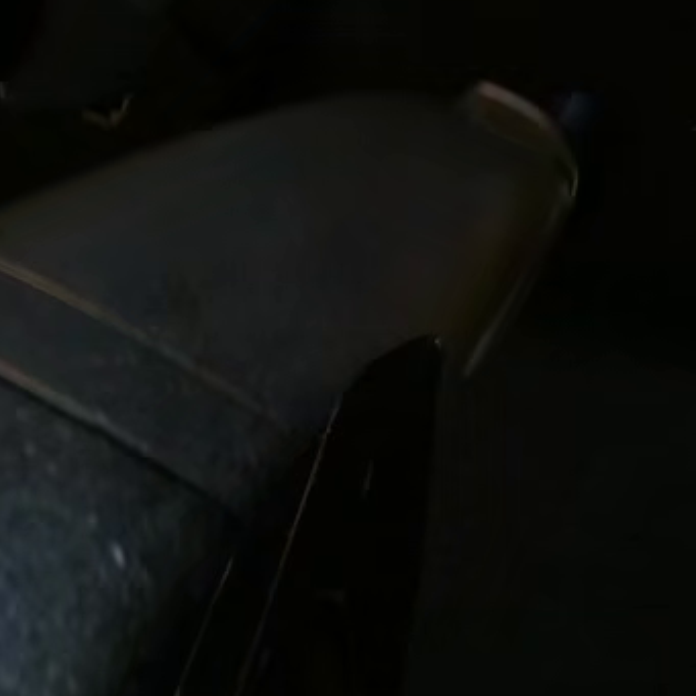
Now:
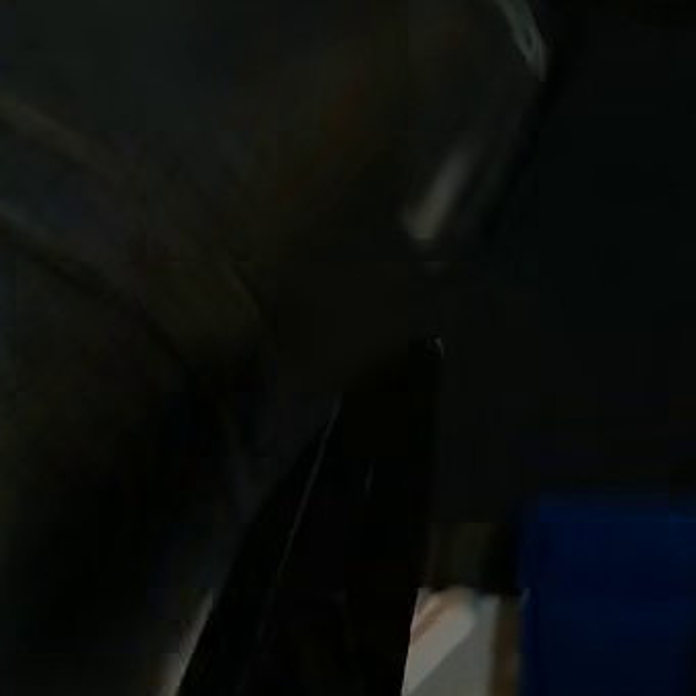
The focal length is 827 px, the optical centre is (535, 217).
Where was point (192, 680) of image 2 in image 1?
on the gripper
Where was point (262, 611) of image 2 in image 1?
on the gripper
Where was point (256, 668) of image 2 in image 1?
on the gripper
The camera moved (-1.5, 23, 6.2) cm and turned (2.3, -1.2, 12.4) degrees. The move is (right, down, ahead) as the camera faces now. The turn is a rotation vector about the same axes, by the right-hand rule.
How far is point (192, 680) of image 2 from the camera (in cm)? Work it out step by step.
Same point in image 1: it moves with the camera, so can't triangulate
Estimated depth ≈ 6.3 cm
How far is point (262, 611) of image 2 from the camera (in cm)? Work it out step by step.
Same point in image 1: it moves with the camera, so can't triangulate
Estimated depth ≈ 6.7 cm
